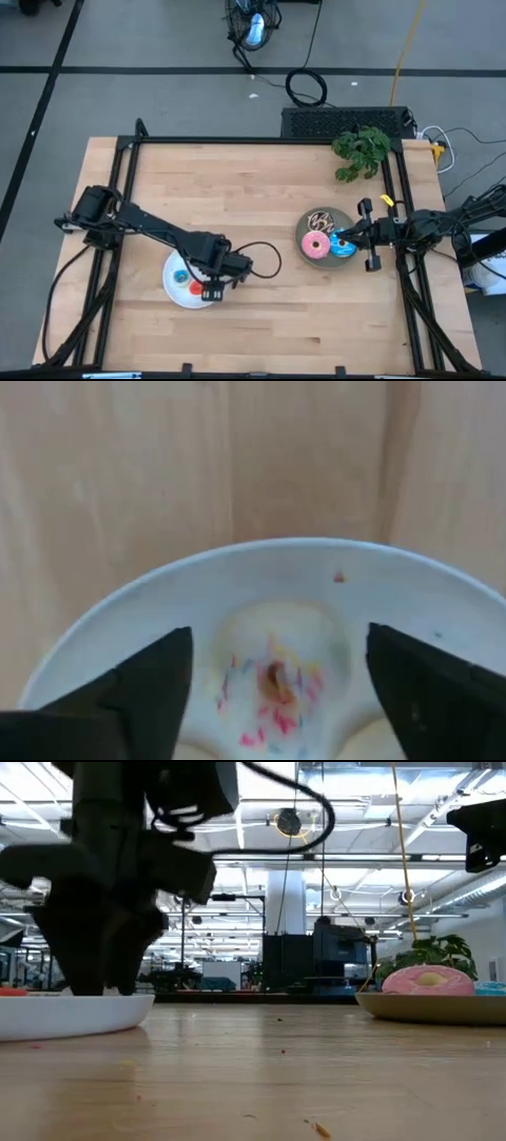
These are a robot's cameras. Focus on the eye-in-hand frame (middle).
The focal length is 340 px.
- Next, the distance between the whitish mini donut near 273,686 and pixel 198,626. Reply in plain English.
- My estimate is 4 cm.
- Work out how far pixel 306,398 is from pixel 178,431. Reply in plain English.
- My estimate is 4 cm.
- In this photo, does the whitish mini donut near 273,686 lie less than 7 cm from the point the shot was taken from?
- no
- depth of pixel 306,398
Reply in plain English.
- Pixel 306,398 sits about 11 cm away.
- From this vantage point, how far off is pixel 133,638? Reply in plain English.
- About 11 cm.
